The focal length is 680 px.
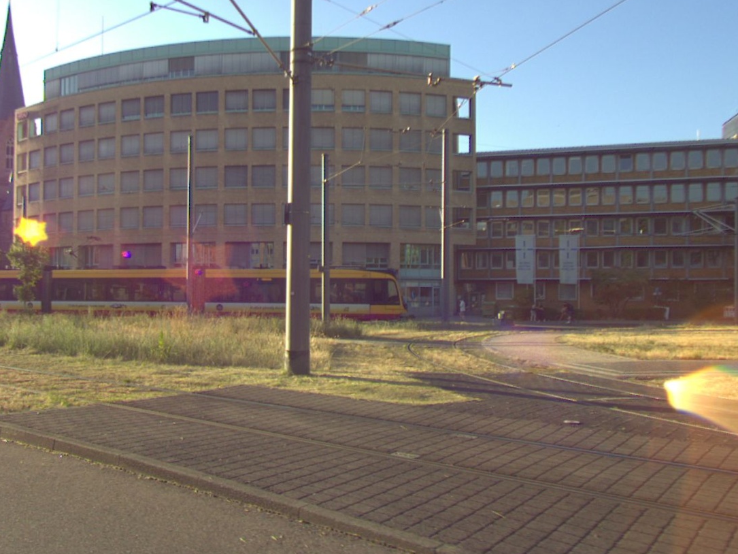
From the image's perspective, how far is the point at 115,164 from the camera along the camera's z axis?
212 feet

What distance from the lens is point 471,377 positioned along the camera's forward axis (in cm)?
1284

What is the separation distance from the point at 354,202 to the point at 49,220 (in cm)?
3255

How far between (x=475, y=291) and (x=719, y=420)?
215ft

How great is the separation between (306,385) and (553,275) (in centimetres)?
6362

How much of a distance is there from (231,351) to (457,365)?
512 cm

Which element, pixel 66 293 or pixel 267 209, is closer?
pixel 66 293

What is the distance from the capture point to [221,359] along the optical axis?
14866 millimetres

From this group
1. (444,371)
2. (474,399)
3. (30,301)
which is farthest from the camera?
(30,301)

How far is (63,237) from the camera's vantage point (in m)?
66.8

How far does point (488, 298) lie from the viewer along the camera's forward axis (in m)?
72.6

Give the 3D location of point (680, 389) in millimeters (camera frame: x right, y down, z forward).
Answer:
(4895, 1747, 11648)

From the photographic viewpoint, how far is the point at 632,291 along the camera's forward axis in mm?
59253

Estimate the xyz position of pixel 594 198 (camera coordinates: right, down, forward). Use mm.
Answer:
(23475, -8087, 76015)

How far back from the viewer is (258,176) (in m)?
63.0

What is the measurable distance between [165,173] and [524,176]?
36.2 m

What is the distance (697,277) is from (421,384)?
6568cm

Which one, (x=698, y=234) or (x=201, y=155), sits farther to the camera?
(x=698, y=234)

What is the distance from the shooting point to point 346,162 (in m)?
64.0

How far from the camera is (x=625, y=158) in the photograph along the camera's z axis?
237 ft

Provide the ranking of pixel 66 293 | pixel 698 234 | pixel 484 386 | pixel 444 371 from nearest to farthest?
pixel 484 386
pixel 444 371
pixel 66 293
pixel 698 234

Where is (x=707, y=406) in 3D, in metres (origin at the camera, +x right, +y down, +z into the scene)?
(4.45, 1.68, 9.79)

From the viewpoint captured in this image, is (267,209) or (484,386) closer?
(484,386)
